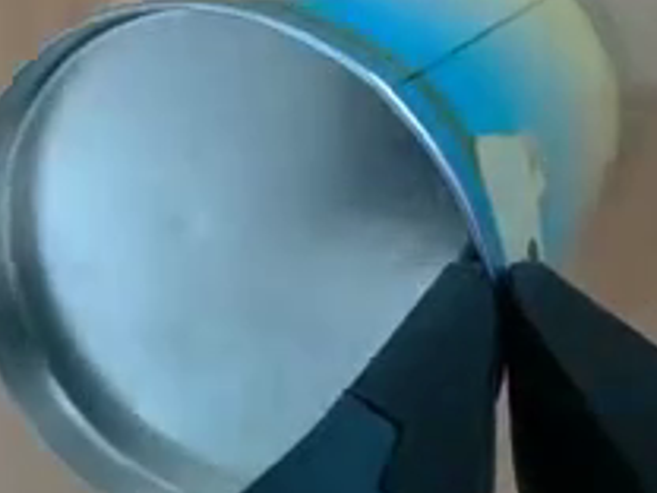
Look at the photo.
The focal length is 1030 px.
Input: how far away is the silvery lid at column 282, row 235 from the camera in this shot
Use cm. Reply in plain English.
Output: The z-distance from the camera to the silvery lid at column 282, row 235 is 12.7 centimetres.
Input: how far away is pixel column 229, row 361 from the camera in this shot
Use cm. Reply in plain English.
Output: The z-distance from the camera to pixel column 229, row 361 is 13.3 centimetres.
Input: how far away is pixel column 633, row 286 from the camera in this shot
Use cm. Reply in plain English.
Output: The z-distance from the camera to pixel column 633, row 286 is 22.1 centimetres.
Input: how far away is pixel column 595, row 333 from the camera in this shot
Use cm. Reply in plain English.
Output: The z-distance from the camera to pixel column 595, row 333 is 8.7 centimetres.
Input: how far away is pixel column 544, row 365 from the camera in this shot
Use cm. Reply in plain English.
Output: The z-distance from the camera to pixel column 544, row 365 is 8.5 centimetres.
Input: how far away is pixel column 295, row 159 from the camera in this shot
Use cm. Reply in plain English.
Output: The z-distance from the camera to pixel column 295, row 159 is 12.4 centimetres.
